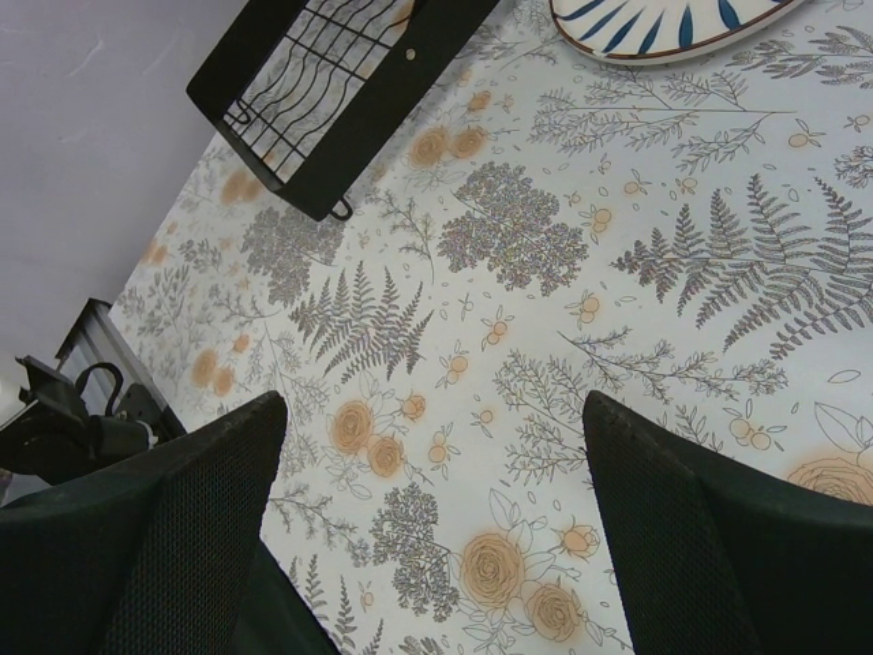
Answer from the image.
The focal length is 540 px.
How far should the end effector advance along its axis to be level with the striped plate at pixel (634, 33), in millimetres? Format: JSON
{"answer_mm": 303}

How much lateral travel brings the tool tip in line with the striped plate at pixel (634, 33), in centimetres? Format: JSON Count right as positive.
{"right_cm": 13.3}

